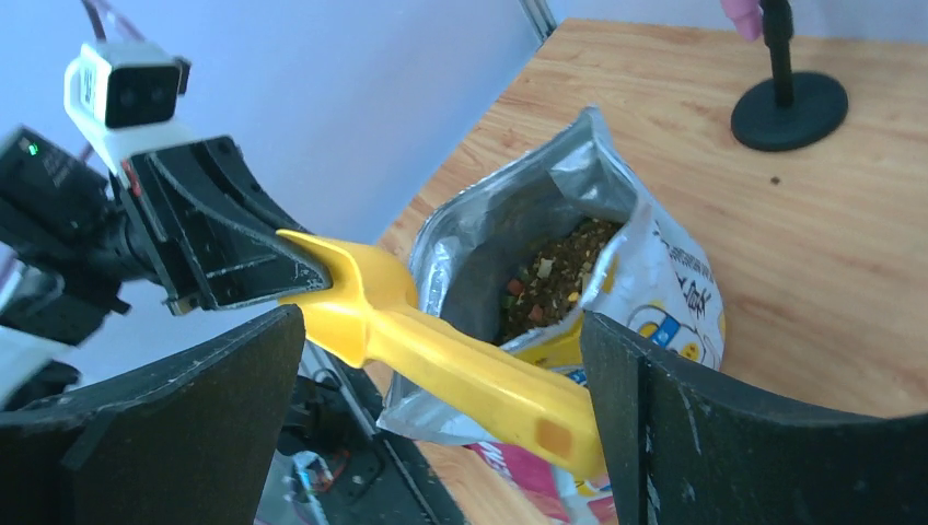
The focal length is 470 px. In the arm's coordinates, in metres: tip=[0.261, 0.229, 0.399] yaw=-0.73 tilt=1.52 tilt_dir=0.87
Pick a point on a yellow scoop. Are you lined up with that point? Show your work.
Yellow scoop: at (526, 404)
Where the gripper would land, going straight down: (483, 347)
Error right in the picture ≈ 0.016 m
Error up in the picture ≈ -0.024 m
Picture right, in the arm's axes = (cos(yaw), sin(yaw)) = (cos(-0.73), sin(-0.73)) = (0.745, -0.667)
Picture up, in the arm's axes = (-sin(yaw), cos(yaw)) = (0.667, 0.745)
Move = error right * picture right + error up * picture up = 0.016 * (0.745, -0.667) + (-0.024) * (0.667, 0.745) = (-0.004, -0.029) m
New position = tip + move = (0.261, 0.229) + (-0.004, -0.029) = (0.257, 0.200) m
Distance to move = sqrt((-0.004)^2 + (-0.029)^2) = 0.029 m
Lined up (within 0.02 m)? 0.029 >= 0.02, so no
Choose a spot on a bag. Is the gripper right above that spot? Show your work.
Bag: at (571, 185)
Where the gripper would land, going straight down: (483, 347)
Error right in the picture ≈ 0.013 m
Error up in the picture ≈ 0.167 m
Picture right, in the arm's axes = (cos(yaw), sin(yaw)) = (cos(-0.73), sin(-0.73)) = (0.745, -0.667)
Picture up, in the arm's axes = (-sin(yaw), cos(yaw)) = (0.667, 0.745)
Move = error right * picture right + error up * picture up = 0.013 * (0.745, -0.667) + 0.167 * (0.667, 0.745) = (0.121, 0.116) m
New position = tip + move = (0.261, 0.229) + (0.121, 0.116) = (0.382, 0.345) m
Distance to move = sqrt(0.121^2 + 0.116^2) = 0.168 m
Lined up (within 0.02 m)? 0.168 >= 0.02, so no
